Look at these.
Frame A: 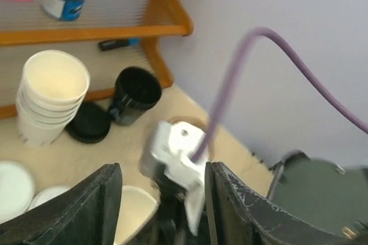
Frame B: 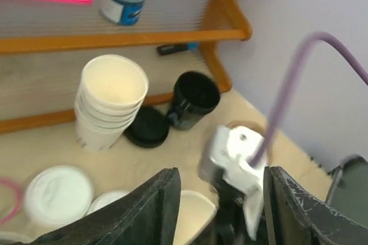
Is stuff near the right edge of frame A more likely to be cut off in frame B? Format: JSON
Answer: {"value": "yes"}
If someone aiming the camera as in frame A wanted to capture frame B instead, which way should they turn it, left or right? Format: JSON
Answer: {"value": "left"}
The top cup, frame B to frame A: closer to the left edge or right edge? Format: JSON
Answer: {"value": "left edge"}
